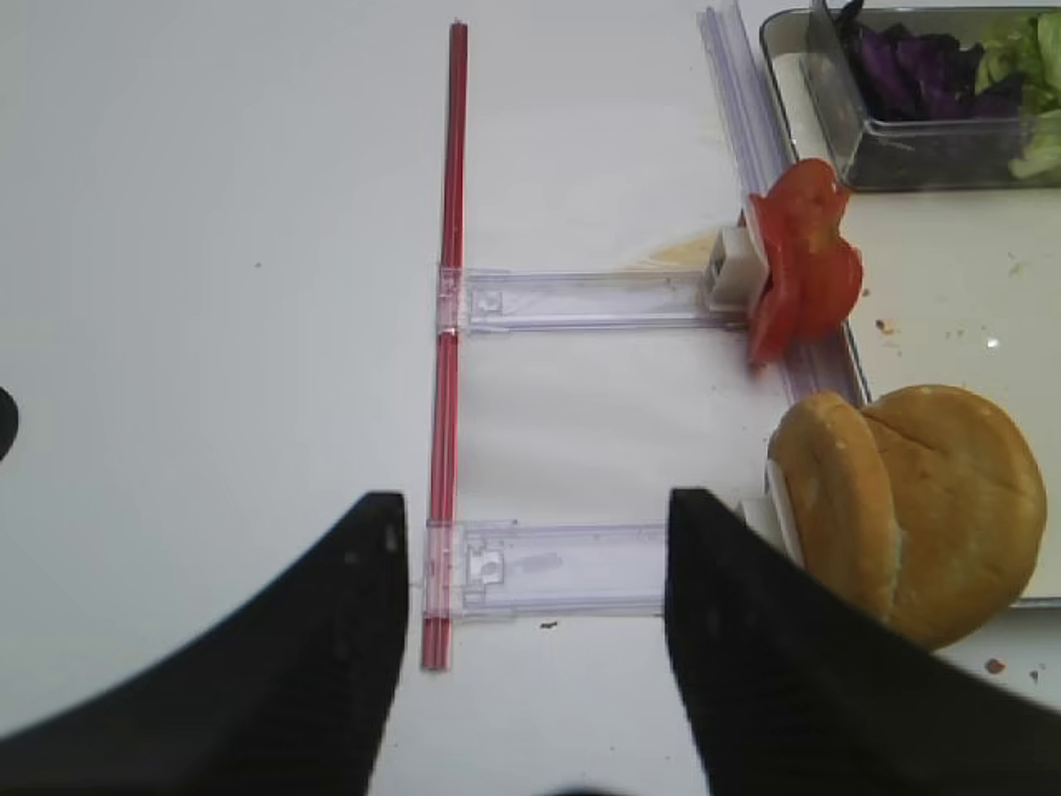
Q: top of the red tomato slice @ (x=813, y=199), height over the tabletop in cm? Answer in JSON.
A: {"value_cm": 6}
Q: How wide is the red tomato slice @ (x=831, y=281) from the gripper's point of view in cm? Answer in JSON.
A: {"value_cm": 2}
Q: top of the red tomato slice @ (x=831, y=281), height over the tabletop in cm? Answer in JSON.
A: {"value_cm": 6}
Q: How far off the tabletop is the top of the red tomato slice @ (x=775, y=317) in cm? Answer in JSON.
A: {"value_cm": 5}
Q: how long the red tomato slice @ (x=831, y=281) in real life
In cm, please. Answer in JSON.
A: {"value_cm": 4}
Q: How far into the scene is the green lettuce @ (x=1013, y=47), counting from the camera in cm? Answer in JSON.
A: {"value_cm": 46}
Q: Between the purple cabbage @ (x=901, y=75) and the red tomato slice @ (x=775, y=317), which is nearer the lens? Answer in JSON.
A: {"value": "red tomato slice"}
